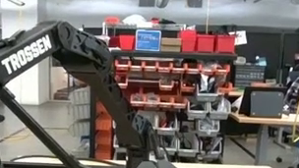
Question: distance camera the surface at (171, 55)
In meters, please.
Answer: 2.28

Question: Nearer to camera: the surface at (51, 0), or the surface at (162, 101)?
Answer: surface at (162, 101)

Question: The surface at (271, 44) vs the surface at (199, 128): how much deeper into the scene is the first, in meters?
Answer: 2.30

